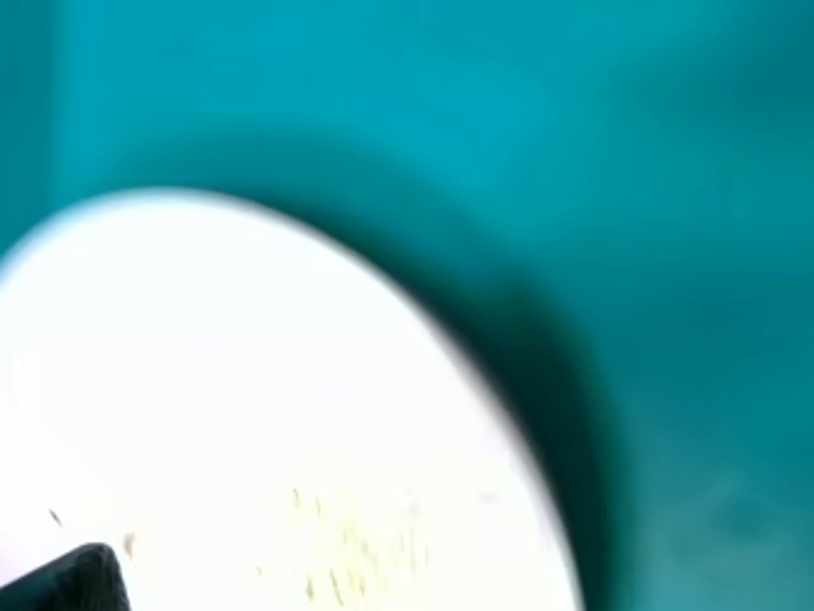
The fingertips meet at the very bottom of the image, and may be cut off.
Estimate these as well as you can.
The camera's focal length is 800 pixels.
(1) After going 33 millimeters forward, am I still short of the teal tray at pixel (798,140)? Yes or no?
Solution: Yes
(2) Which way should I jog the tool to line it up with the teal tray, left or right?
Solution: Right
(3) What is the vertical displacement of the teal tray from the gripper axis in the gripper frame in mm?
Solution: Up: 37 millimeters
